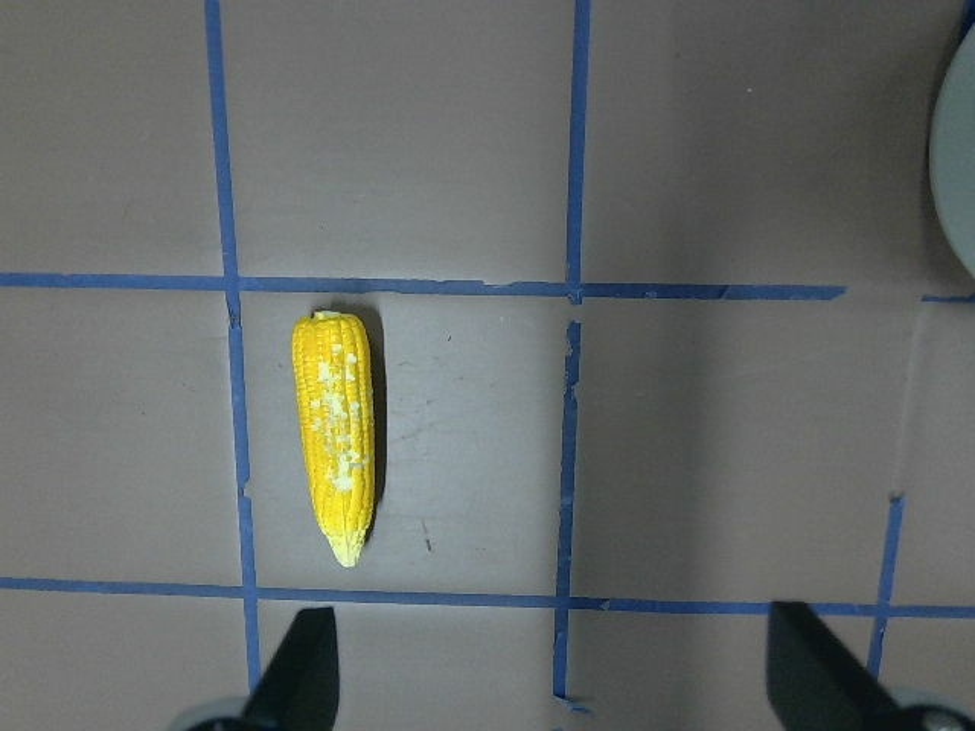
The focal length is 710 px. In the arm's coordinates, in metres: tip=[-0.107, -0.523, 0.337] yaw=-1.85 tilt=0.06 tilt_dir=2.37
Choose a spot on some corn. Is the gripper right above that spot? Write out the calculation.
Corn: at (329, 346)
Spot straight below the gripper: (526, 369)
Gap right in the image ≈ -0.126 m
Gap up in the image ≈ 0.025 m
Image right, in the arm's axes = (cos(yaw), sin(yaw)) = (cos(-1.85), sin(-1.85)) = (-0.276, -0.961)
Image up, in the arm's axes = (-sin(yaw), cos(yaw)) = (0.961, -0.276)
Move = gap right · image right + gap up · image up = -0.126 · (-0.276, -0.961) + 0.025 · (0.961, -0.276) = (0.059, 0.114) m
Goal = tip + move = (-0.107, -0.523) + (0.059, 0.114) = (-0.048, -0.409) m
Distance to move = √(0.059² + 0.114²) = 0.128 m
Lined up (within 0.02 m)? 0.128 ≥ 0.02, so no
